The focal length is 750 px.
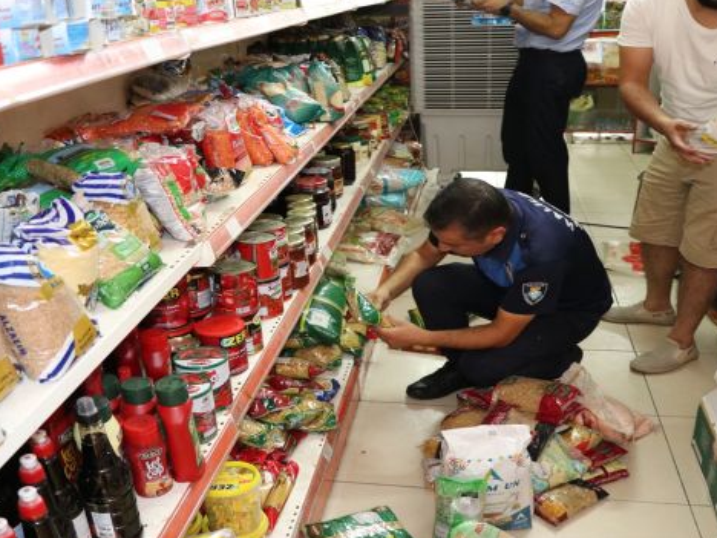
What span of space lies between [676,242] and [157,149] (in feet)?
8.37

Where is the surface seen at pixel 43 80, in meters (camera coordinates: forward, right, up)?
(1.04, -0.44, 0.27)

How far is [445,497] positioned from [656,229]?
1870 millimetres

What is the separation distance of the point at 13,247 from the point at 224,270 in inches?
36.7

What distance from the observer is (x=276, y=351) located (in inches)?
86.1

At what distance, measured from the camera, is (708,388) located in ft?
10.8

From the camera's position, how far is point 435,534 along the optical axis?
92.0 inches

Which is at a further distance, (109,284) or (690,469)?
(690,469)

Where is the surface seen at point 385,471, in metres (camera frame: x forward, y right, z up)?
(2.79, 0.10, -0.75)

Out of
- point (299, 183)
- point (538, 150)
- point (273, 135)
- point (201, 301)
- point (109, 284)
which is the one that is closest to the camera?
point (109, 284)

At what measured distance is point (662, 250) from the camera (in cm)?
358

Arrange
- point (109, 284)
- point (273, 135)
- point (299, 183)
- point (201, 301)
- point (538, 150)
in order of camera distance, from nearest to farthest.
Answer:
1. point (109, 284)
2. point (201, 301)
3. point (273, 135)
4. point (299, 183)
5. point (538, 150)

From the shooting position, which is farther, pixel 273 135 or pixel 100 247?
pixel 273 135

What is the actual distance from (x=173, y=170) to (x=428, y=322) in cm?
172

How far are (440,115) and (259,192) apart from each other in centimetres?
320

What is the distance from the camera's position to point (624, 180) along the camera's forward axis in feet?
20.4

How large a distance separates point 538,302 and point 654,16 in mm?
1390

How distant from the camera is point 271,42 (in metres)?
3.92

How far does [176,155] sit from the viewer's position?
1.84 meters

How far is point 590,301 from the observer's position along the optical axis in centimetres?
299

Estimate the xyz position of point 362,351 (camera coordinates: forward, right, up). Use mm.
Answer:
(3145, 15, -344)

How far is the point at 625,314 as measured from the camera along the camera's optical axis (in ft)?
12.6

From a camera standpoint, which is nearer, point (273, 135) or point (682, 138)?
point (273, 135)
